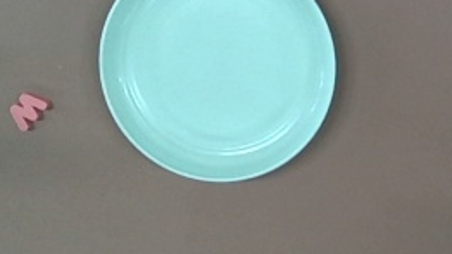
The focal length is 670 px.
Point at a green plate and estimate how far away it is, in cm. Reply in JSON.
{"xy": [218, 49], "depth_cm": 57.3}
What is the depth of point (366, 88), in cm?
57.7
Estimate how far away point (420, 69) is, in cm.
57.1
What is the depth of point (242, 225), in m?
0.608
